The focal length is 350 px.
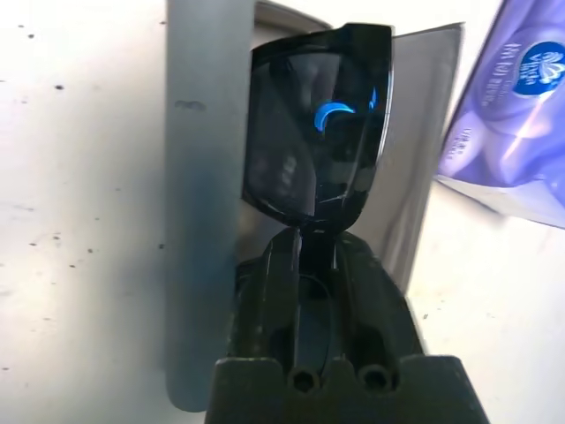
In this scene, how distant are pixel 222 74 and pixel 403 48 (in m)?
0.070

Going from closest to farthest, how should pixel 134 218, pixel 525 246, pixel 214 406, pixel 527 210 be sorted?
pixel 214 406 → pixel 134 218 → pixel 527 210 → pixel 525 246

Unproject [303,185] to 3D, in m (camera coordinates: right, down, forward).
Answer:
(0.008, -0.009, 0.113)

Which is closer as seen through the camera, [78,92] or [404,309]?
[404,309]

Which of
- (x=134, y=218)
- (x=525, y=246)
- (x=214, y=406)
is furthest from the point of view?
(x=525, y=246)

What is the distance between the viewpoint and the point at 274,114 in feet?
0.359

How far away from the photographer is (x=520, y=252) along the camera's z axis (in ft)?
1.013

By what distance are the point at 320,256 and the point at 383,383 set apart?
57 mm

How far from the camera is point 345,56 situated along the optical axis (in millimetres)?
102

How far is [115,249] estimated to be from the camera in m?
0.127

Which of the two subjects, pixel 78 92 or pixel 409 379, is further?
pixel 78 92

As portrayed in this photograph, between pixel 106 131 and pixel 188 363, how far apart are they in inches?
3.51

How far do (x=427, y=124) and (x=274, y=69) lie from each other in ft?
0.184

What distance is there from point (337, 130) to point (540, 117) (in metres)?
0.123

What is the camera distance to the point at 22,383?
0.124 metres

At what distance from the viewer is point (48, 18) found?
0.097 metres

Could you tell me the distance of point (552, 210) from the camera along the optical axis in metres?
0.191

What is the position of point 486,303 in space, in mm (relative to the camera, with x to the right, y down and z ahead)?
(183, 80, 305)

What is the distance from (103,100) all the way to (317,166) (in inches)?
2.83

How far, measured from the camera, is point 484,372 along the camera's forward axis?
35.0cm

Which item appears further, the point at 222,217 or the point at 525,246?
the point at 525,246

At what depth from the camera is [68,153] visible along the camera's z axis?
0.361ft

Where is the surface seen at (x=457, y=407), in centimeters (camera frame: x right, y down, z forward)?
(2.9, 3.2, 5.6)
